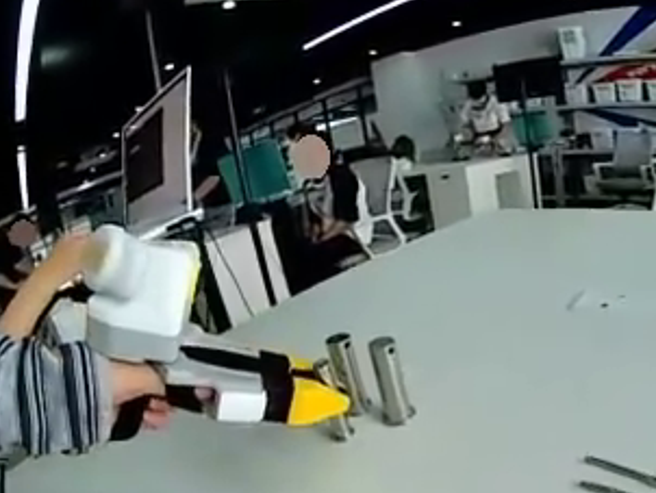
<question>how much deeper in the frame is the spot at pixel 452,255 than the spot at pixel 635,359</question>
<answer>It's 46.6 cm deeper.</answer>
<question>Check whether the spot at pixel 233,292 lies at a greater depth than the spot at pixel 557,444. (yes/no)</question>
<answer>yes</answer>
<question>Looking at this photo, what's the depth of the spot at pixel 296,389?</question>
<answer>About 28.8 cm from the camera.</answer>
